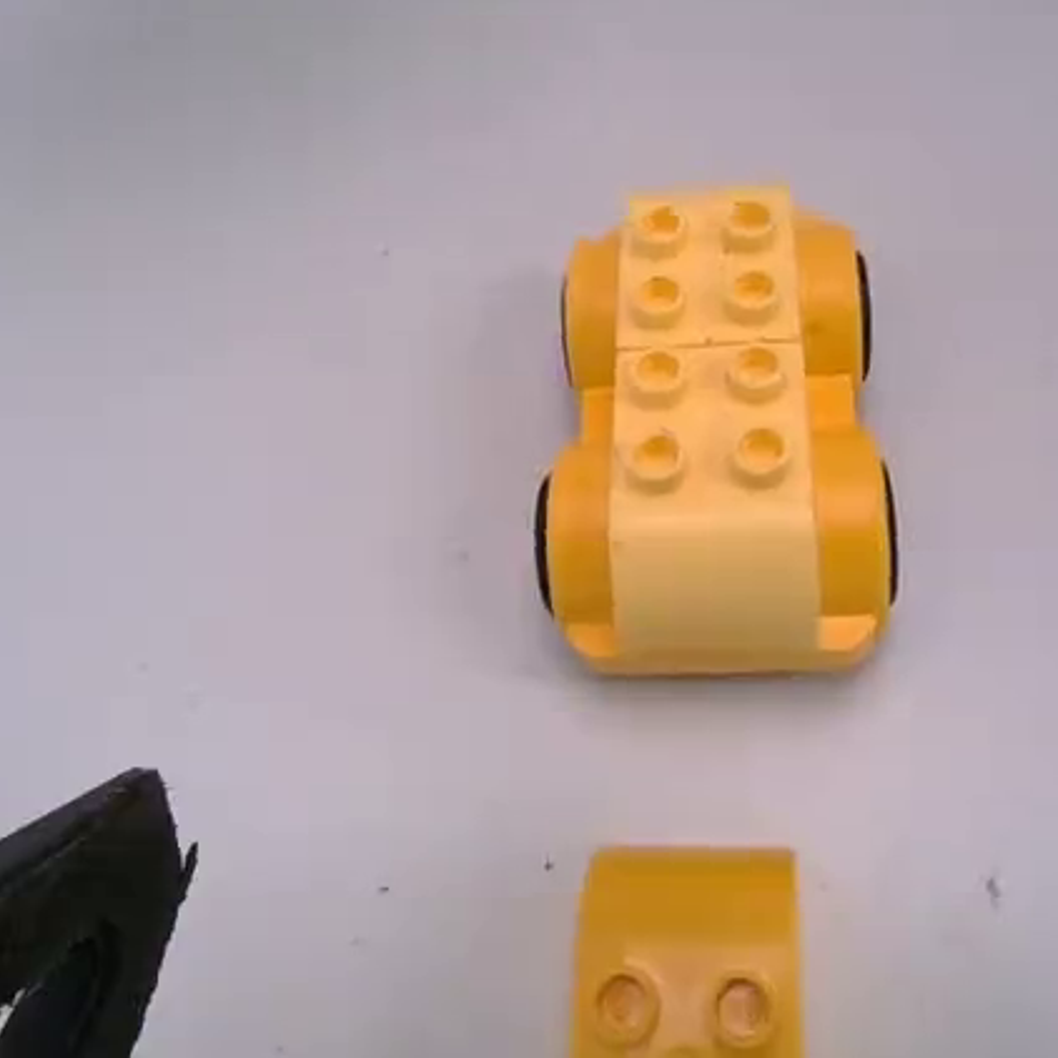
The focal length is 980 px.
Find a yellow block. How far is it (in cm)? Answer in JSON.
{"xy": [688, 958], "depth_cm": 13.3}
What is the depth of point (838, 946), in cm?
15.2
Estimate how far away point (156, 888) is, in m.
0.09
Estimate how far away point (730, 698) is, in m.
0.17
